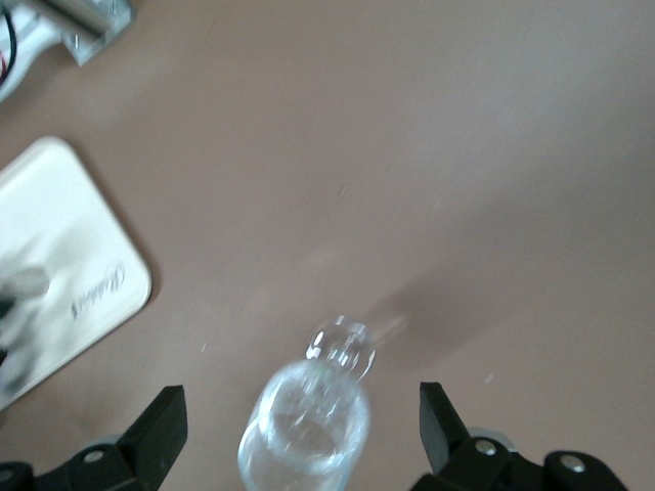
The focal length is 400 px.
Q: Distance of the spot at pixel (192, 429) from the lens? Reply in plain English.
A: Close to 45.0 cm.
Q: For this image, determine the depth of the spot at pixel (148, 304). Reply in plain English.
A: About 44.8 cm from the camera.
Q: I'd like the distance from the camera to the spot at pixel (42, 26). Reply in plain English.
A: Roughly 43.1 cm from the viewpoint.
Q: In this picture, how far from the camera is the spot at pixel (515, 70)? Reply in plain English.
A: The camera is 36.6 cm from the spot at pixel (515, 70).
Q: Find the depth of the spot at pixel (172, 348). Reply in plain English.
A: 44.7 cm from the camera.
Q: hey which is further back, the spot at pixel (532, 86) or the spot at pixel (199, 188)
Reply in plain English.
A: The more distant is the spot at pixel (199, 188).
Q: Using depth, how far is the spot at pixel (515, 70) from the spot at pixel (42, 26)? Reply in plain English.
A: The distance is about 49.8 cm.
